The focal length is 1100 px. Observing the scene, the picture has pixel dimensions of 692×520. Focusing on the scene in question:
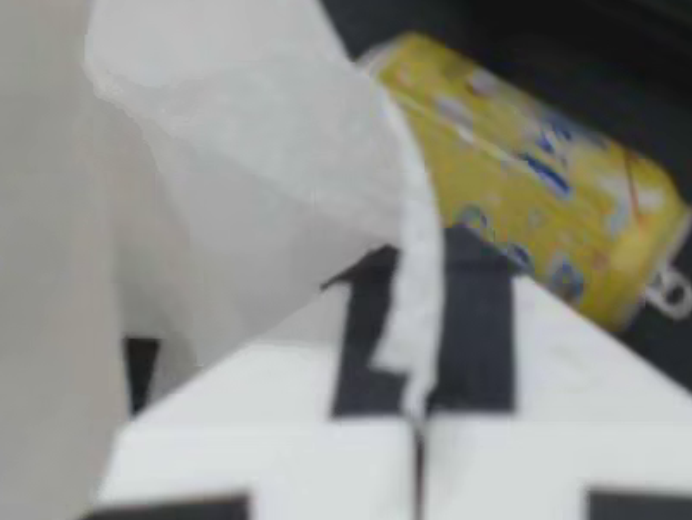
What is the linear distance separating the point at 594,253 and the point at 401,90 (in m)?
0.09

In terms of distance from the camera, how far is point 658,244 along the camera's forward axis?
338 mm

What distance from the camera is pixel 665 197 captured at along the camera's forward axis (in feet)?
1.14

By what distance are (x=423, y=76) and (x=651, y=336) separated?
0.397 ft

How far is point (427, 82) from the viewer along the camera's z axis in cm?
36.6

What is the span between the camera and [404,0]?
0.49 metres

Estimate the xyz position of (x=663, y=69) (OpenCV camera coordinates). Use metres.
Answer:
(0.141, -0.084, 0.480)

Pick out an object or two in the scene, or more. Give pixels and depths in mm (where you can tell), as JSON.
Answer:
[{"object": "sheet", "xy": [244, 135]}, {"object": "can", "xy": [537, 178], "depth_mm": 343}]

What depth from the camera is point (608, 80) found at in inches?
18.60

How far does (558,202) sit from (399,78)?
0.228 ft

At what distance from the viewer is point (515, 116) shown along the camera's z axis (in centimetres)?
36.0

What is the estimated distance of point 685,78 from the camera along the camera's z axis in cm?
47.8

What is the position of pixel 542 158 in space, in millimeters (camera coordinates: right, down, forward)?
(63, -33, 348)

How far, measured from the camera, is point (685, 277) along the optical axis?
403 mm
